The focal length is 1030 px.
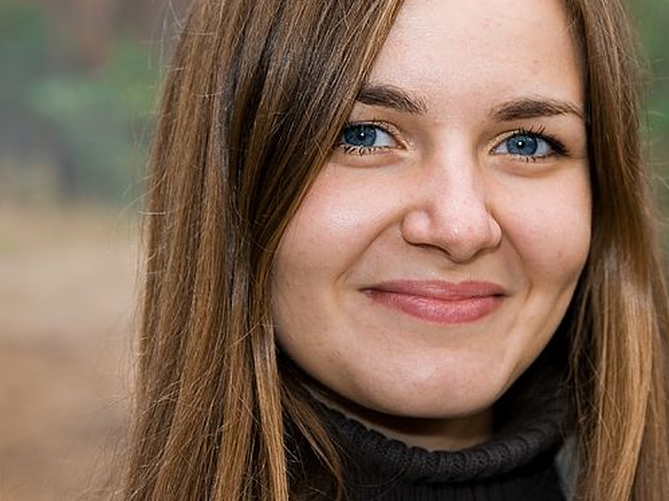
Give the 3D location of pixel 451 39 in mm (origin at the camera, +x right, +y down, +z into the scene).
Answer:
(130, -236, 1147)

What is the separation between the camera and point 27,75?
154 inches

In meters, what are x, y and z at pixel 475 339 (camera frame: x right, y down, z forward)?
(0.17, 0.11, 1.22)

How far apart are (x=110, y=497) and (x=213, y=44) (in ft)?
2.10

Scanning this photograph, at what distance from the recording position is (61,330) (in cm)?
381

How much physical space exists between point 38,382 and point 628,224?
9.25 ft

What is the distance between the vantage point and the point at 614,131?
128cm

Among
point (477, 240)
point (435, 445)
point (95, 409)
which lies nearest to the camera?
point (477, 240)

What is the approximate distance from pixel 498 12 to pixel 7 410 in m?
2.95

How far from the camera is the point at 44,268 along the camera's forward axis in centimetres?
383

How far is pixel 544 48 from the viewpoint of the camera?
1.20 meters

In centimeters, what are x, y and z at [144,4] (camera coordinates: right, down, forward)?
(-71, -92, 394)

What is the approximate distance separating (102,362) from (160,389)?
256 cm

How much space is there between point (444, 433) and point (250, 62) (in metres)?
0.56

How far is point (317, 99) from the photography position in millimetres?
1144

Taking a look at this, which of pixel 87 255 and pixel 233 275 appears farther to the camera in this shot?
pixel 87 255

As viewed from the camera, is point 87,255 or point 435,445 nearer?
point 435,445

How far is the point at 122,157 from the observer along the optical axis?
3809 mm

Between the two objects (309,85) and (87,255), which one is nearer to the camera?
(309,85)

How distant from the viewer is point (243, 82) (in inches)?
47.2

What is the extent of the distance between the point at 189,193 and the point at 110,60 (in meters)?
2.77

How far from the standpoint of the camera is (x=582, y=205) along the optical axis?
4.14ft

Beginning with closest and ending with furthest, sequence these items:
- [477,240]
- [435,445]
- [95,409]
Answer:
[477,240] → [435,445] → [95,409]
